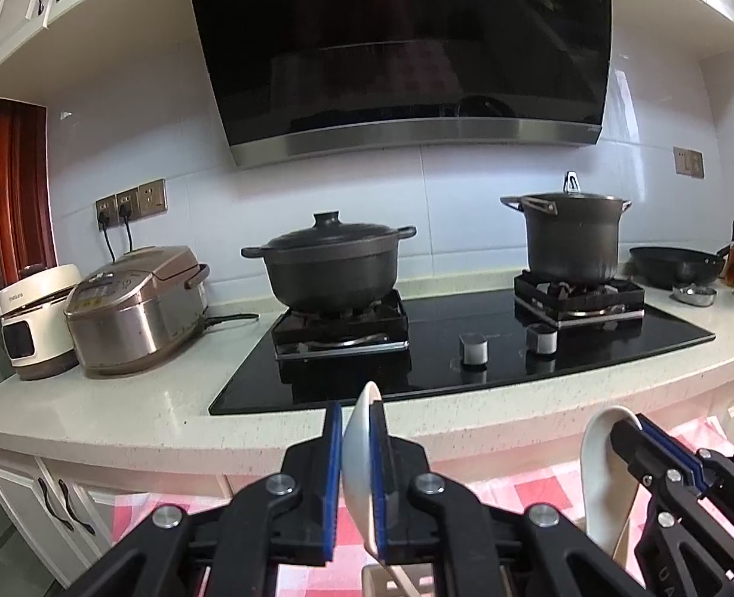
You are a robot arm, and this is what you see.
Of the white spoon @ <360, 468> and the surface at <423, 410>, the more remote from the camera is the surface at <423, 410>.
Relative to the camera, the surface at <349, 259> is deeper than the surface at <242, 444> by 19 centimetres.
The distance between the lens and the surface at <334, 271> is 55 centimetres.
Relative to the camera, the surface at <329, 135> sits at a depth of 75 centimetres.
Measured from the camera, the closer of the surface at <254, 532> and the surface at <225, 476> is the surface at <254, 532>.
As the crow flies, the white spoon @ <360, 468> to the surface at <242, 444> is 29 centimetres.
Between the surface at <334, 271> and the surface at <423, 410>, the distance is 25 centimetres.
